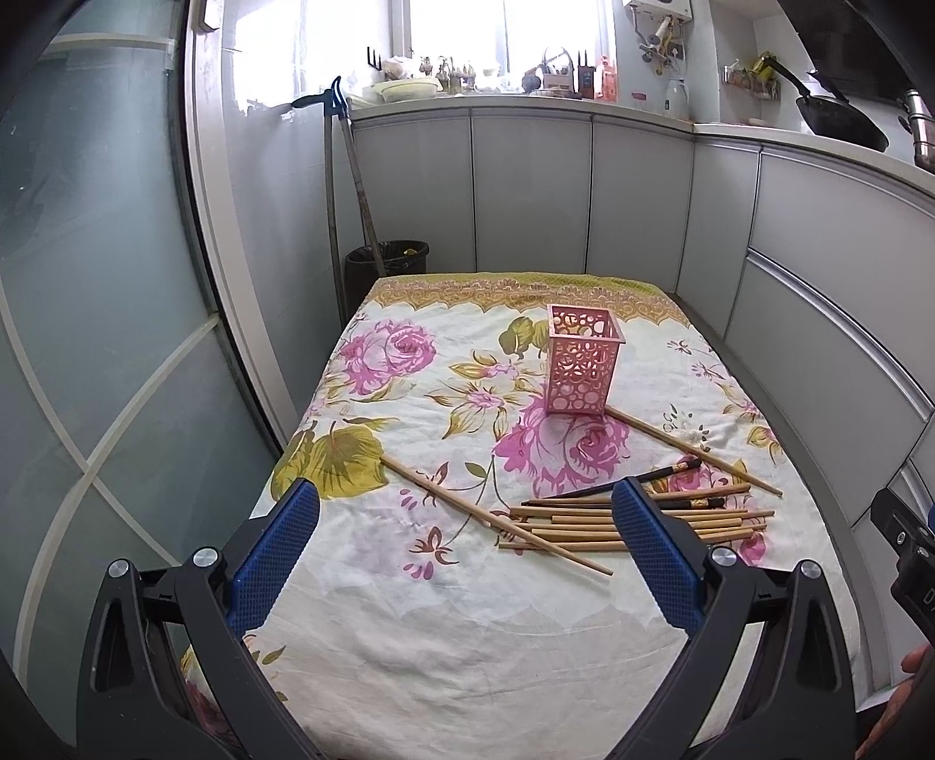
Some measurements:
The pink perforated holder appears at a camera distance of 33.2 centimetres.
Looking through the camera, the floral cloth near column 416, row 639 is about 20.3 centimetres away.
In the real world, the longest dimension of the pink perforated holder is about 12.1 centimetres.
